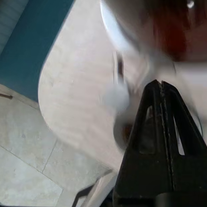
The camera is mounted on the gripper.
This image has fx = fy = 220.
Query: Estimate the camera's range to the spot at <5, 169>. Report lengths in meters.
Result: 1.676 meters
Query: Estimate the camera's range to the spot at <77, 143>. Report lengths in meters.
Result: 0.499 meters
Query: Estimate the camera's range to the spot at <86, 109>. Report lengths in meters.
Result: 0.506 meters
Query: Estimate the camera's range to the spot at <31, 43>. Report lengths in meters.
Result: 1.125 meters
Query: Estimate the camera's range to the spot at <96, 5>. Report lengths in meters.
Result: 0.545 meters
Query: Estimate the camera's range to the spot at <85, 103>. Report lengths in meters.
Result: 0.510 meters
